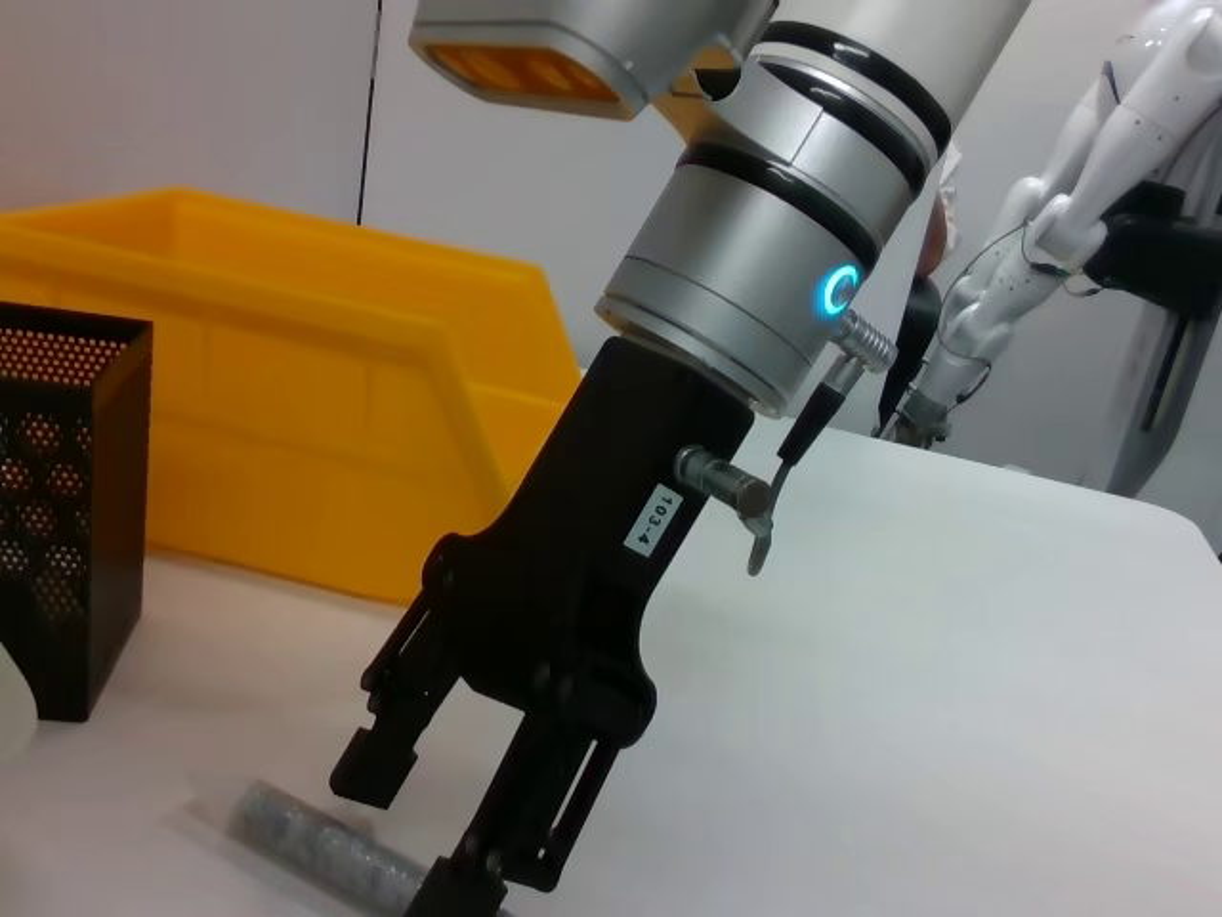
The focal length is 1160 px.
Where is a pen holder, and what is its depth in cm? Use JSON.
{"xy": [65, 509], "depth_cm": 33.5}
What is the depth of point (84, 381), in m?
0.390
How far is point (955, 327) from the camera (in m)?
1.946
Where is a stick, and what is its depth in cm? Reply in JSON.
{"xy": [316, 843], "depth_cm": 31.3}
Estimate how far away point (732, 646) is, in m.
0.483
